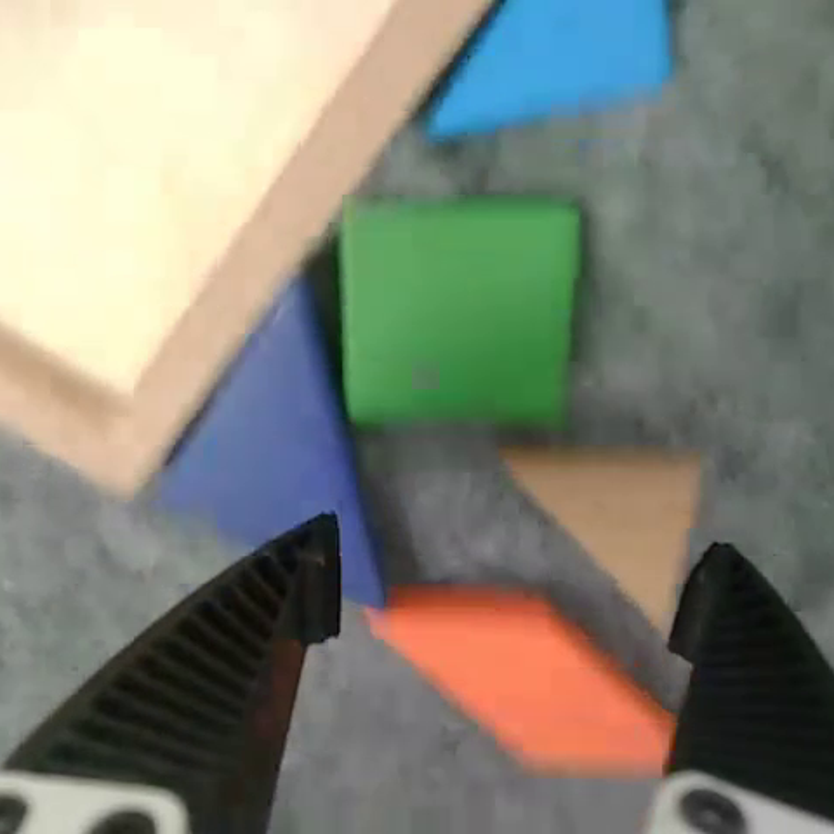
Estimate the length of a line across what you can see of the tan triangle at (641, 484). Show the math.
Actual size ≈ 2.4 cm
Edge pixels: (581, 544), (677, 451)
Size in the image = √((677 − 581)² + (544 − 451)²) = 134 px
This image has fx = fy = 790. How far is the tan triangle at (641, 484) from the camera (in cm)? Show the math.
Depth = focal length × actual size / size in the image = 790 × 2.4 / 134 = 14.1 cm
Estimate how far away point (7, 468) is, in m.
0.143
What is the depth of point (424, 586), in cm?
15.2
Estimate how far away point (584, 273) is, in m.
0.126
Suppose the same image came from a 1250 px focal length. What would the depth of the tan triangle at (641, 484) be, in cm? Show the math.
Depth = focal length × actual size / size in the image = 1250 × 2.4 / 134 = 22.4 cm
